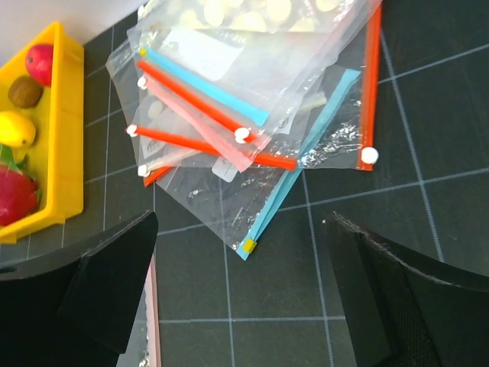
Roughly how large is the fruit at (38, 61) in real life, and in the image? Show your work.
Actual size: about 6.5 cm
Edge pixels: (37, 81), (40, 44)
Apparent size = sqrt((40 - 37)^2 + (81 - 44)^2) = 37 px
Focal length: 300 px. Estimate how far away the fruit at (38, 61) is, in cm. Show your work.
Distance = focal length * actual size / apparent size = 300 * 6.5 / 37 = 52.7 cm
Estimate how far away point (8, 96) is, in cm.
60.5
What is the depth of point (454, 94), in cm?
26.1
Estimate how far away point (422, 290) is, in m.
0.064
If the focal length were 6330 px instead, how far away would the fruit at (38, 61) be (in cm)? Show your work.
Distance = focal length * actual size / apparent size = 6330 * 6.5 / 37 = 1112.0 cm
